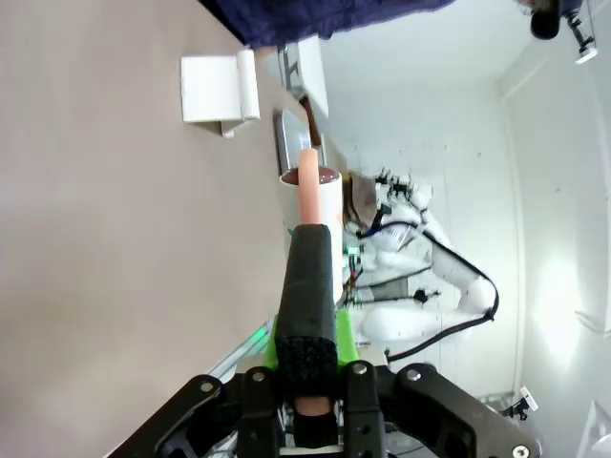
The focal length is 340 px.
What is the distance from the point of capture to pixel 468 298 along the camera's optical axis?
1043 millimetres

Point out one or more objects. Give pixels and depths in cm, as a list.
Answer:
- lint roller (310, 277): 12.6 cm

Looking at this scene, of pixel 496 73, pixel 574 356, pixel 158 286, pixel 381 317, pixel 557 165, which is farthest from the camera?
pixel 496 73

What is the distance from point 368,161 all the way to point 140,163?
396.0 centimetres

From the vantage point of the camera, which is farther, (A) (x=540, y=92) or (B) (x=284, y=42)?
(A) (x=540, y=92)

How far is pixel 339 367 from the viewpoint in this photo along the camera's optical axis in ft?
0.360

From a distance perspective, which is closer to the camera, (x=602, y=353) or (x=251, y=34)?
(x=251, y=34)

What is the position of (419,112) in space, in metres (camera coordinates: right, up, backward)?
(1.284, 1.616, -3.786)

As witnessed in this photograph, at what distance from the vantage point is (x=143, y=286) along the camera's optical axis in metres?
0.348

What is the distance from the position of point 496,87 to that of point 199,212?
4.177 m

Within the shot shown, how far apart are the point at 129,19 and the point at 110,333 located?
362 millimetres

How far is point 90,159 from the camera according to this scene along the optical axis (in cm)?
27.8

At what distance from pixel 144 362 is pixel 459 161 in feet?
13.160

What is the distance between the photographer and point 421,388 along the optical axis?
0.308ft

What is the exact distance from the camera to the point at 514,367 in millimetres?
3557

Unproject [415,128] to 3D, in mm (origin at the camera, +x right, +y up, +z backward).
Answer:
(1235, 1418, -3834)

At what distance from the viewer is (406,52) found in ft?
9.894

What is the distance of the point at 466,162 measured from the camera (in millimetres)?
3659
